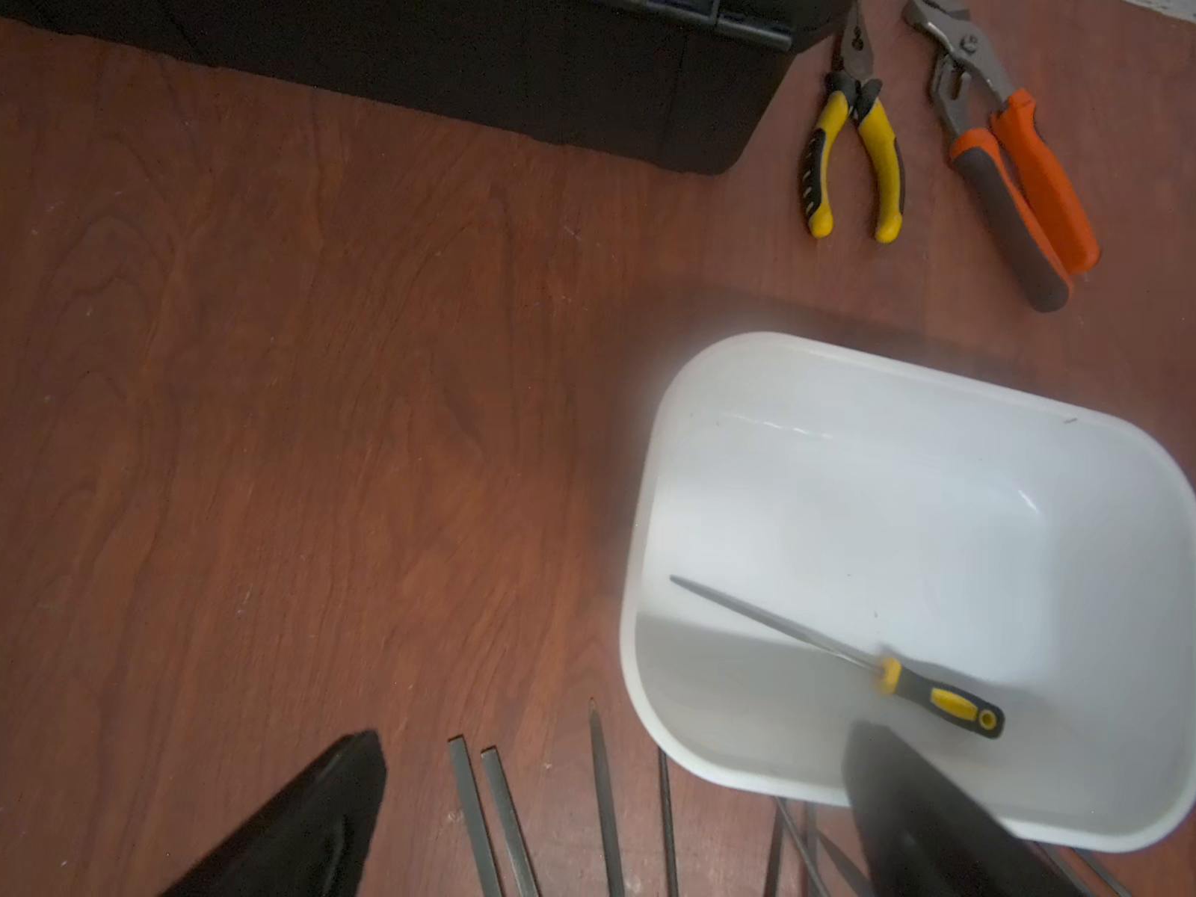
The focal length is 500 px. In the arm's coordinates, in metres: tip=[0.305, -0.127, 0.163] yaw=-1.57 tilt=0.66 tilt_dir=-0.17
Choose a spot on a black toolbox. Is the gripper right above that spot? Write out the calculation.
Black toolbox: at (646, 79)
Spot straight below the gripper: (577, 634)
Error right in the picture: about 0.025 m
Error up in the picture: about 0.230 m
Picture right, in the arm's axes = (cos(yaw), sin(yaw)) = (cos(-1.57), sin(-1.57)) = (0.001, -1.000)
Picture up, in the arm's axes = (-sin(yaw), cos(yaw)) = (1.000, 0.001)
Move = error right * picture right + error up * picture up = 0.025 * (0.001, -1.000) + 0.230 * (1.000, 0.001) = (0.230, -0.025) m
New position = tip + move = (0.305, -0.127) + (0.230, -0.025) = (0.535, -0.152) m
Length of the move = sqrt(0.230^2 + (-0.025)^2) = 0.231 m
Lined up (within 0.02 m)? 0.231 >= 0.02, so no
